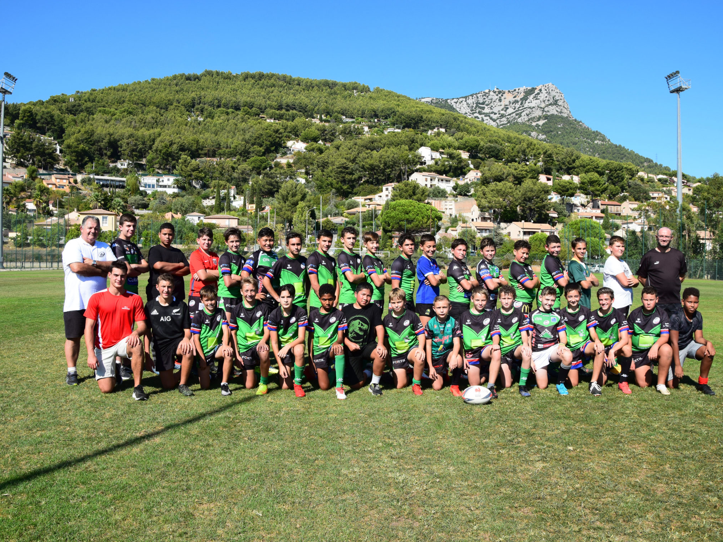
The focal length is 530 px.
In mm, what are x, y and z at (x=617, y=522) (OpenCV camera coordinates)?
(1551, 1530, 3207)

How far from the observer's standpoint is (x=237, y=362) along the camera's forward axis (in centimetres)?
664

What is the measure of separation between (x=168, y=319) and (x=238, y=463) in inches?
109

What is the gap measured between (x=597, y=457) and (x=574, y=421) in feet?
2.86

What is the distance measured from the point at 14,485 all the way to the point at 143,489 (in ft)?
2.85

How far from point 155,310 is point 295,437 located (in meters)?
2.71

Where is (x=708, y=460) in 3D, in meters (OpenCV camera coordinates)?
(2.69, 1.48, 4.10)

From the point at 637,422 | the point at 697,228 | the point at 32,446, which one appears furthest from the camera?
the point at 697,228

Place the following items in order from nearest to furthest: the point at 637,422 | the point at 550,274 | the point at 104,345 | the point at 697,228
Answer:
the point at 637,422 < the point at 104,345 < the point at 550,274 < the point at 697,228

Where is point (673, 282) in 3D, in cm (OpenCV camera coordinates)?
(404, 15, 685)

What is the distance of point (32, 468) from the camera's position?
3836 millimetres

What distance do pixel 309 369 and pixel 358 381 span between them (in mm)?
654

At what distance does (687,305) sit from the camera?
6.37 metres

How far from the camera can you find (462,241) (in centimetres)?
700

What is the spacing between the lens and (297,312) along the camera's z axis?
631 cm

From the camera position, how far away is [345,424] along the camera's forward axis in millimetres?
4945

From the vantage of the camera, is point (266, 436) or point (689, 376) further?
point (689, 376)

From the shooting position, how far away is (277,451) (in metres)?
4.24

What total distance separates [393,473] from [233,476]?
3.79ft

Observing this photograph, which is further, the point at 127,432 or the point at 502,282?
the point at 502,282

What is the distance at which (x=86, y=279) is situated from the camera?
636 cm

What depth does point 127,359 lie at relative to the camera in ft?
21.5

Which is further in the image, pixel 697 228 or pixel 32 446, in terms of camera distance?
pixel 697 228
